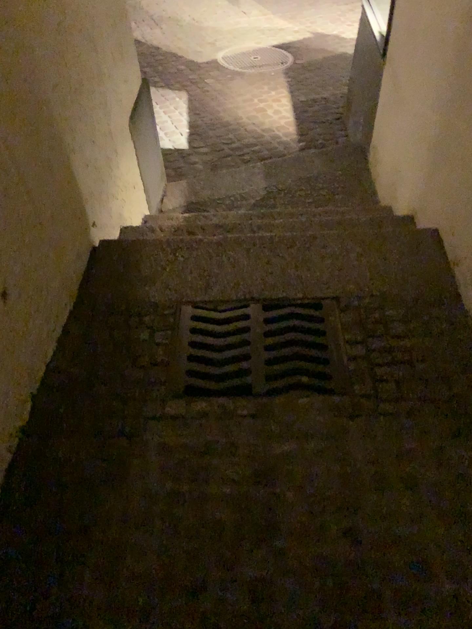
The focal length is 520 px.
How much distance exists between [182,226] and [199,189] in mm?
842

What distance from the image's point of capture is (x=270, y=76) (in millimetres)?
4758

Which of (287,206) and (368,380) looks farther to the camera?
(287,206)

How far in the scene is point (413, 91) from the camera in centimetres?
227

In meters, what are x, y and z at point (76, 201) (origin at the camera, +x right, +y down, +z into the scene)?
(-0.54, -0.36, 1.75)

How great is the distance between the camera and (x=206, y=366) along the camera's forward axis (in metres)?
1.57

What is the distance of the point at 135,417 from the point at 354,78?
2.94 meters

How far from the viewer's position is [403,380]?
1.49 metres

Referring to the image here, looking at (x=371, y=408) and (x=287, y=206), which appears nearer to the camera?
(x=371, y=408)

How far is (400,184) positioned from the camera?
2479 mm

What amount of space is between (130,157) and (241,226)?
2.01 feet

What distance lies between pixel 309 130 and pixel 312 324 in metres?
2.62

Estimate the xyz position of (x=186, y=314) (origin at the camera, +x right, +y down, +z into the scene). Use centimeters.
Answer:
(-16, 2, 171)

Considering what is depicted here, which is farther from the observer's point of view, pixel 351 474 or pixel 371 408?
pixel 371 408

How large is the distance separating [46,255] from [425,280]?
122cm

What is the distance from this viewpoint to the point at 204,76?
4.70 m

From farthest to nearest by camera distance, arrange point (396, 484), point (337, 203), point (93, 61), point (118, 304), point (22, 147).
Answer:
point (337, 203) → point (93, 61) → point (118, 304) → point (22, 147) → point (396, 484)

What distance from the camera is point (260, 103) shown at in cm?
427

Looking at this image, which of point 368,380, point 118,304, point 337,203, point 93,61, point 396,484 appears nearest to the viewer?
point 396,484

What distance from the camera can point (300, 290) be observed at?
1765mm

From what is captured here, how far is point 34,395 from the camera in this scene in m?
1.48

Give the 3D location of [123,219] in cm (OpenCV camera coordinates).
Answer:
(-51, -40, 235)

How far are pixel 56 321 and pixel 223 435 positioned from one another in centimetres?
63
